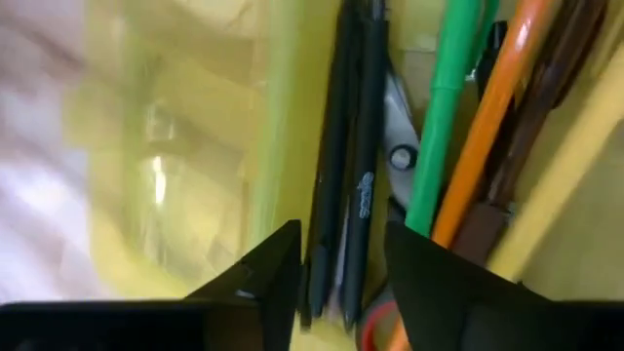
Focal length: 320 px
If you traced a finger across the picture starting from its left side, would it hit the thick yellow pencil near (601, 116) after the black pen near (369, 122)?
yes
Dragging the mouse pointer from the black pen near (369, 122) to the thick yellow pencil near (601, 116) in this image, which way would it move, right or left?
right
